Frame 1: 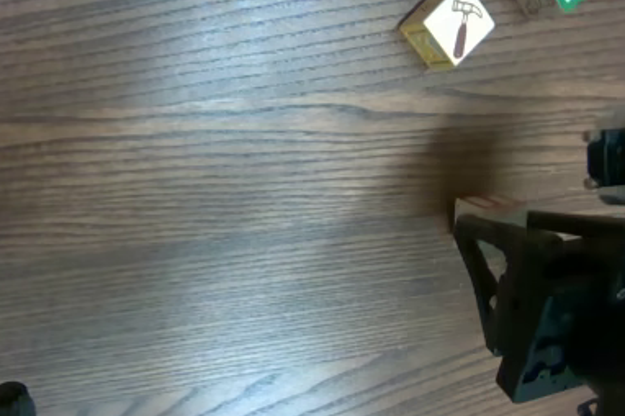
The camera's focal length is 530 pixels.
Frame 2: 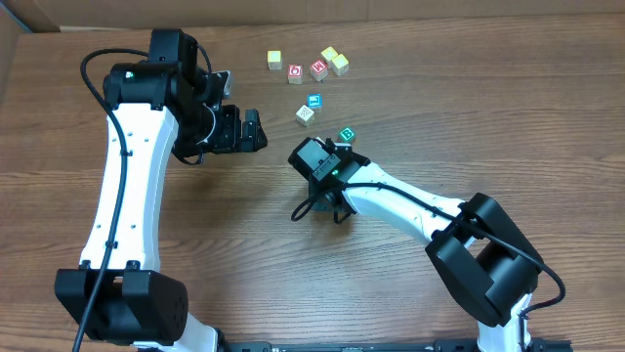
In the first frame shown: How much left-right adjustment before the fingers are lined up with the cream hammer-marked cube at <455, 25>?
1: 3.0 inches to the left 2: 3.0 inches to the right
2
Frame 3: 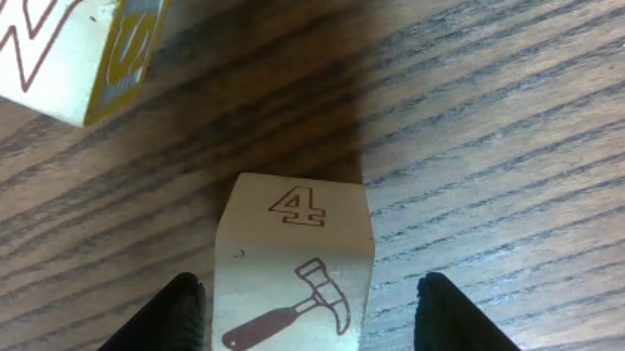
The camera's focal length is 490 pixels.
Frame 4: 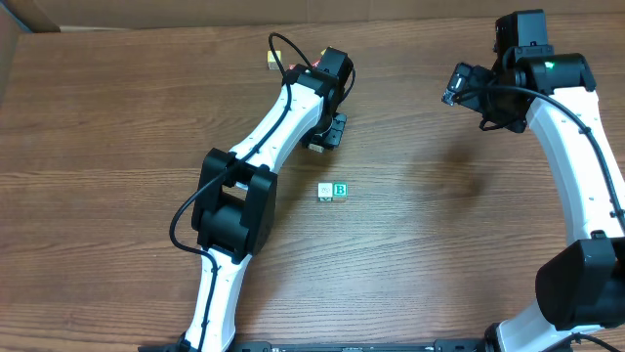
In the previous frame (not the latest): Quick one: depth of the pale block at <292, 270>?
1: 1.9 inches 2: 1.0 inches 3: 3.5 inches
3
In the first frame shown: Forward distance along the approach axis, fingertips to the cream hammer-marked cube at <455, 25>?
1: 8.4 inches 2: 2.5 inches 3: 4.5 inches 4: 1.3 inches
1
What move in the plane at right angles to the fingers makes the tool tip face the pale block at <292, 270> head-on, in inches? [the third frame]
0.0 inches to the left, then 0.4 inches up
